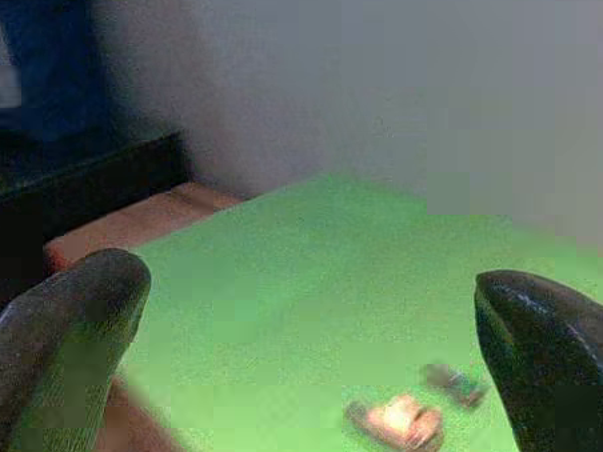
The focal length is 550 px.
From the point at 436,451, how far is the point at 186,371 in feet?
0.68

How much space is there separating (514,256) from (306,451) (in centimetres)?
32.0

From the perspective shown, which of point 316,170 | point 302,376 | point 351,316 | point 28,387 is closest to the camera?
point 28,387

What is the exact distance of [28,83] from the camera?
970mm

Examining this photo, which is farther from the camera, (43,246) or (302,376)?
(43,246)

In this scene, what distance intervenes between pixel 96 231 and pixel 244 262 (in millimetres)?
392

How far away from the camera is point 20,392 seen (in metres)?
0.06

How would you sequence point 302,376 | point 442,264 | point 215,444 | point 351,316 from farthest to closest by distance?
point 442,264, point 351,316, point 302,376, point 215,444

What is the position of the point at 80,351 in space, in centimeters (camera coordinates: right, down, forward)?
(-3.0, 1.7, 7.2)

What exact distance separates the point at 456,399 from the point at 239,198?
2.057 feet

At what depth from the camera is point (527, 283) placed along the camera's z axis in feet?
0.30

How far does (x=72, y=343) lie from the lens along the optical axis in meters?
0.07

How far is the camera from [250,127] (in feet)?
2.85

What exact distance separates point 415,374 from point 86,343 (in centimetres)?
38.8

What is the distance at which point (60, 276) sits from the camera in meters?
0.08

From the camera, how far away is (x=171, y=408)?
413 millimetres

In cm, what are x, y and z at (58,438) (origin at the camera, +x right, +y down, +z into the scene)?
(-3.2, 2.8, 6.8)

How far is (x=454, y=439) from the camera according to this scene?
374 mm

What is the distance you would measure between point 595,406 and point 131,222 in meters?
0.88

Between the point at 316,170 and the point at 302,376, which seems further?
the point at 316,170

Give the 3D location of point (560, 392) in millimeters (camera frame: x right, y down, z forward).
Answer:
(36, 23, 77)

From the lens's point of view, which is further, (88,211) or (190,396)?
(88,211)

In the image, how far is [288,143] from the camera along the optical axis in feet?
2.74
